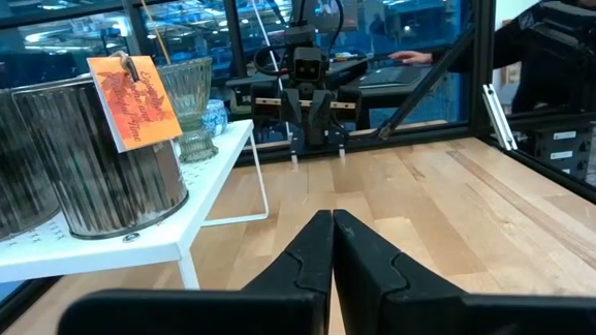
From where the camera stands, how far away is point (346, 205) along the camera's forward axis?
537 millimetres

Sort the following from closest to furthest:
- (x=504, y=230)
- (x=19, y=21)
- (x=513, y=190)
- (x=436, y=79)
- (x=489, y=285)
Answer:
(x=489, y=285) → (x=504, y=230) → (x=513, y=190) → (x=436, y=79) → (x=19, y=21)

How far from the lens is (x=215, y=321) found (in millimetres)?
35

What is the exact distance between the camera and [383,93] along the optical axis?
3.698 ft

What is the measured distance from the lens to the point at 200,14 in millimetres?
2740

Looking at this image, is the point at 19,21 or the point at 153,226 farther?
the point at 19,21

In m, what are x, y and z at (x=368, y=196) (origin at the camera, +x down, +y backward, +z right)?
(0.049, -0.553, 0.116)

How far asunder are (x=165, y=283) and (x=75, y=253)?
0.24 meters

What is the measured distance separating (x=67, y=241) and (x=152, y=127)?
0.308ft

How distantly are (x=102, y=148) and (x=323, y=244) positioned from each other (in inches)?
6.43

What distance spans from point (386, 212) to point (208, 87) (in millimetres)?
314

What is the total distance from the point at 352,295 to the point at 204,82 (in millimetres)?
282

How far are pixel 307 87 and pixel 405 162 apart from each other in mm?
255

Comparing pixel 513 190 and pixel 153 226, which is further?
pixel 513 190

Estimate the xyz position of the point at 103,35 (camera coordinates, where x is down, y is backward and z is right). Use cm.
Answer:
(-117.8, -296.0, -173.7)

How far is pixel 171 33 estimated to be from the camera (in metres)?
2.80

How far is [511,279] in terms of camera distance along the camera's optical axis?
334 mm

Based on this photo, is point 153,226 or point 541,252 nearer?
point 153,226

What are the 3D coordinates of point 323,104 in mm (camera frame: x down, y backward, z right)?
(-103, -553, 43)

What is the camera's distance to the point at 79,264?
190 millimetres

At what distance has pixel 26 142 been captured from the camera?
0.739ft

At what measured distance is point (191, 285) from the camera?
20.3 cm

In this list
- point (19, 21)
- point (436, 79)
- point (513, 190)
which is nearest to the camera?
point (513, 190)
